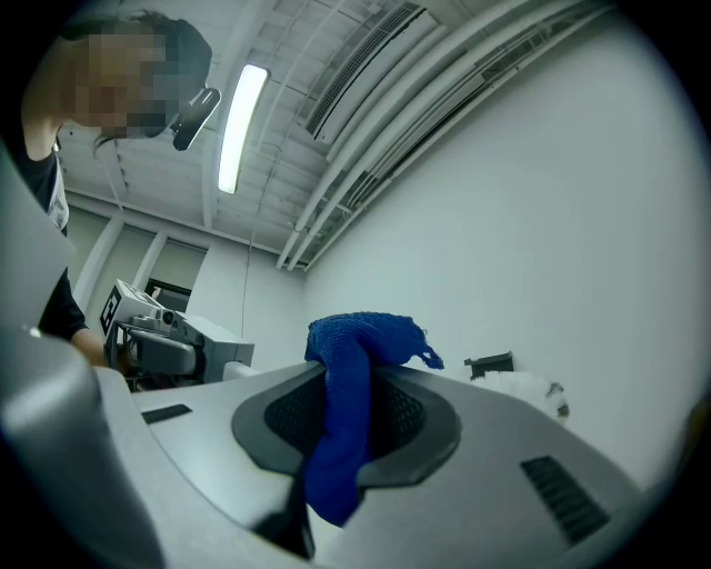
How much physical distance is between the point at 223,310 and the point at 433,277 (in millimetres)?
2304

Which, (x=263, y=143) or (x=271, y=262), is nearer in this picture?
(x=263, y=143)

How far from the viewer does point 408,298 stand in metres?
0.97

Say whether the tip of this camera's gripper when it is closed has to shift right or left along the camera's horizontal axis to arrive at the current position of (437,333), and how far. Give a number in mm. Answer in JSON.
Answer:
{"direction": "right", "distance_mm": 419}

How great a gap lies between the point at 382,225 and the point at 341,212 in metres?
0.94

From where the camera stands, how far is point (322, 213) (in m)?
1.68

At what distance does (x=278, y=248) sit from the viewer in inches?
96.89

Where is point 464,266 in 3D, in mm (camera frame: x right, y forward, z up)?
(538, 728, 65)

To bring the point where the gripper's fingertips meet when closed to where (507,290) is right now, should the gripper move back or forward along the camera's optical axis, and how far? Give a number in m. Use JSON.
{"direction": "forward", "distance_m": 0.435}

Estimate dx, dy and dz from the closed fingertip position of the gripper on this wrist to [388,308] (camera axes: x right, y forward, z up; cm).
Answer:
(23.2, 97.6, -13.6)

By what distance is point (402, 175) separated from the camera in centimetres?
129.0

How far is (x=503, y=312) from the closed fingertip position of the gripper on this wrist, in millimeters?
747

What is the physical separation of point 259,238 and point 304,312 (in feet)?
4.35

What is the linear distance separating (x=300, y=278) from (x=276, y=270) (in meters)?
0.41

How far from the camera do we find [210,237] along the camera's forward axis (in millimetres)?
2002

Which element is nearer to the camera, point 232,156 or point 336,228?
point 232,156

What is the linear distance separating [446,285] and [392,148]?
116.6 centimetres

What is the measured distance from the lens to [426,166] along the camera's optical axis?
3.547ft

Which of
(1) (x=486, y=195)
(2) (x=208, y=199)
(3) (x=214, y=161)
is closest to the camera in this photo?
(1) (x=486, y=195)

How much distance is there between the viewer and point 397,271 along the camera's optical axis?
1099mm

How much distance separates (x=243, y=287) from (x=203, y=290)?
0.53 metres

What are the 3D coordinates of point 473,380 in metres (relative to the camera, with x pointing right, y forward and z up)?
(0.475, 0.524, -0.401)

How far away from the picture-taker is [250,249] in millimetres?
2289

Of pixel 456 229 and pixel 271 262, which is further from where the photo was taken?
pixel 271 262

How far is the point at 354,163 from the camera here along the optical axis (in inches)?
50.43

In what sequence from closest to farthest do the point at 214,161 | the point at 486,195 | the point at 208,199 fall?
the point at 486,195 → the point at 214,161 → the point at 208,199

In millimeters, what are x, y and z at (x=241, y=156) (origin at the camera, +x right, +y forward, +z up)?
(-945, 1065, 1040)
